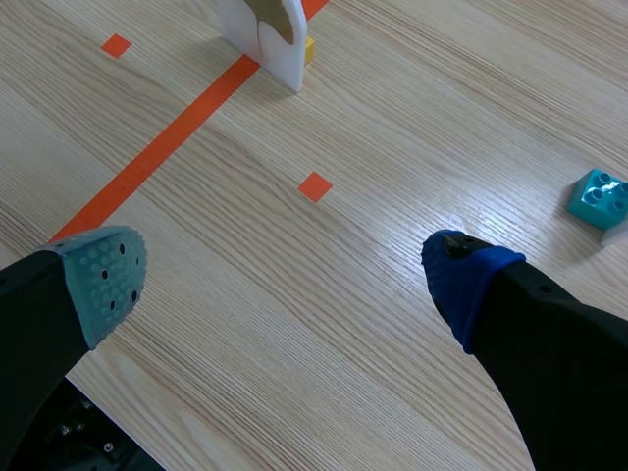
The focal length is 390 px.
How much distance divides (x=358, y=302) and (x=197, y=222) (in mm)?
133

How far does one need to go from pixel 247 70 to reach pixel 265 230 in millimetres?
146

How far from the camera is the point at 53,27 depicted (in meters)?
0.33

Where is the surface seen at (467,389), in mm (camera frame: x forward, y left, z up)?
(262, -101, -107)

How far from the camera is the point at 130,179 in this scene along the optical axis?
29.6cm

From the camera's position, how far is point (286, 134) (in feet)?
1.03

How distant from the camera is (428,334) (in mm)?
272

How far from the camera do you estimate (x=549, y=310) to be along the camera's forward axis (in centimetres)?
7.4

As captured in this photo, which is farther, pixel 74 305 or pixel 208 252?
pixel 208 252

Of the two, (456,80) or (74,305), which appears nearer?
(74,305)

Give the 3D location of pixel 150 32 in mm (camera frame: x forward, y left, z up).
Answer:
(337, 151, 178)

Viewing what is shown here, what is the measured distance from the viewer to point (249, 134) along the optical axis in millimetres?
312

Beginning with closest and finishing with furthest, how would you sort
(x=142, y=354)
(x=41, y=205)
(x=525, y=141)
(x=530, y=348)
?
1. (x=530, y=348)
2. (x=142, y=354)
3. (x=41, y=205)
4. (x=525, y=141)

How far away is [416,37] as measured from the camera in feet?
1.15

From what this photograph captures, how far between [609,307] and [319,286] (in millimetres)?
219

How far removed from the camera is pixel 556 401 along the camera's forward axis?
0.237 feet

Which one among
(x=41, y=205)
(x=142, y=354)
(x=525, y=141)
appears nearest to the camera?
(x=142, y=354)

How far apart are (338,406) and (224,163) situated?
0.651 feet

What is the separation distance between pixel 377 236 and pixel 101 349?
0.21m

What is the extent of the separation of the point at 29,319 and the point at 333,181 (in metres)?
0.24

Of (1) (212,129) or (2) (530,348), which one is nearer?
(2) (530,348)

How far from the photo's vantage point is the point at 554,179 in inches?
12.36

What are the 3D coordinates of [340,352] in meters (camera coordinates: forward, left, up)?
(0.266, -0.014, -0.082)
